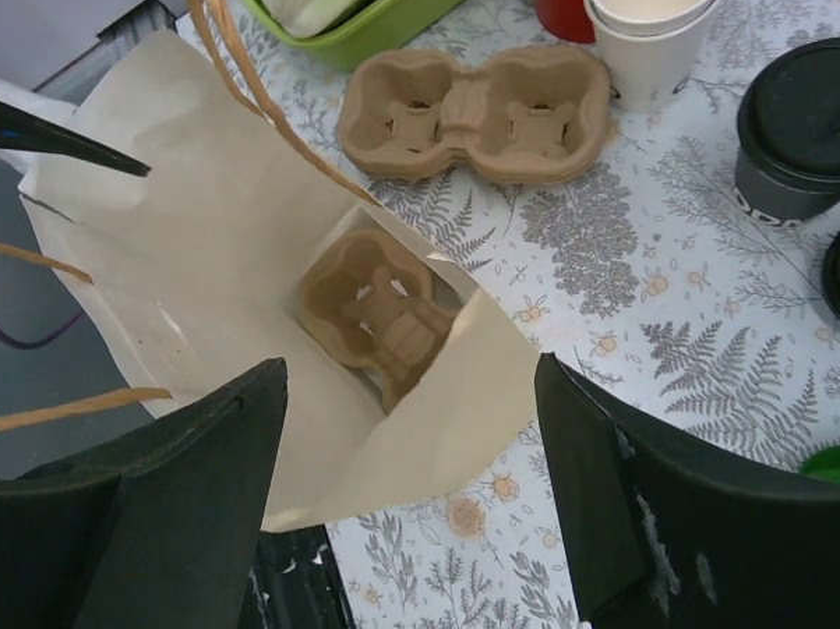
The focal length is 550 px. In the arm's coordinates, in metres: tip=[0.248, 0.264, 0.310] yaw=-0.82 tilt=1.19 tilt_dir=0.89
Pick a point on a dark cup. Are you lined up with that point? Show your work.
Dark cup: at (798, 165)
Where the gripper would land if it went straight down: (540, 434)
Error right in the picture ≈ 0.162 m
Error up in the picture ≈ 0.134 m
Picture right, in the arm's axes = (cos(yaw), sin(yaw)) = (cos(-0.82), sin(-0.82)) = (0.682, -0.731)
Picture up, in the arm's axes = (-sin(yaw), cos(yaw)) = (0.731, 0.682)
Move = error right × picture right + error up × picture up = 0.162 × (0.682, -0.731) + 0.134 × (0.731, 0.682) = (0.208, -0.027) m
Target = tip + move = (0.248, 0.264) + (0.208, -0.027) = (0.456, 0.237) m
Length of the move = √(0.208² + (-0.027)²) = 0.210 m
Lined up (within 0.02 m)? 0.210 ≥ 0.02, so no
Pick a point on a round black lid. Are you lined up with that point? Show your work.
Round black lid: at (804, 106)
Where the gripper would land if it went straight down: (540, 434)
Error right in the picture ≈ 0.168 m
Error up in the picture ≈ 0.166 m
Picture right, in the arm's axes = (cos(yaw), sin(yaw)) = (cos(-0.82), sin(-0.82)) = (0.682, -0.731)
Picture up, in the arm's axes = (-sin(yaw), cos(yaw)) = (0.731, 0.682)
Move = error right × picture right + error up × picture up = 0.168 × (0.682, -0.731) + 0.166 × (0.731, 0.682) = (0.236, -0.010) m
Target = tip + move = (0.248, 0.264) + (0.236, -0.010) = (0.484, 0.254) m
Length of the move = √(0.236² + (-0.010)²) = 0.236 m
Lined up (within 0.02 m)? 0.236 ≥ 0.02, so no
